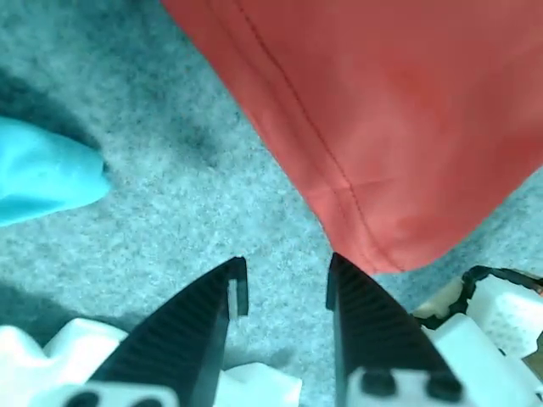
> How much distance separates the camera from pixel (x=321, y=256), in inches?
It's 7.2 inches away.
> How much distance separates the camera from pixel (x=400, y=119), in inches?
It's 5.9 inches away.
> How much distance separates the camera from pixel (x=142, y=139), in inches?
It's 4.9 inches away.
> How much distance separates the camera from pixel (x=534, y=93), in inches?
It's 6.4 inches away.
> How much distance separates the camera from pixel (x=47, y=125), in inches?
It's 4.4 inches away.
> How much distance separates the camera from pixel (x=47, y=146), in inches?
It's 4.3 inches away.
